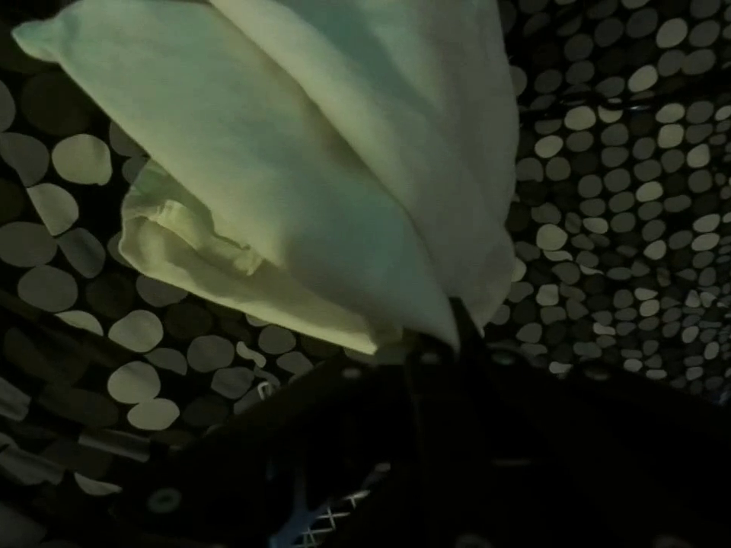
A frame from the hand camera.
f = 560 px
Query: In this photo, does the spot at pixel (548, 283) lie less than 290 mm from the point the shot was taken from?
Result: No
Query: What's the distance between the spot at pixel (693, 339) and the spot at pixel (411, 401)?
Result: About 694 mm.
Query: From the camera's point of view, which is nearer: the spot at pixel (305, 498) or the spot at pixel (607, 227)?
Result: Looks like the spot at pixel (305, 498).
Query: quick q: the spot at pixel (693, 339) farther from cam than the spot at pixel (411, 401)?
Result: Yes
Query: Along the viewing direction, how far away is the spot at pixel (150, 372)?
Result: Somewhere near 628 mm.
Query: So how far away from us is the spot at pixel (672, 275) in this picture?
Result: Its depth is about 626 mm.
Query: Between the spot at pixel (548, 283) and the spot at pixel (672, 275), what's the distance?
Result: They're about 132 mm apart.
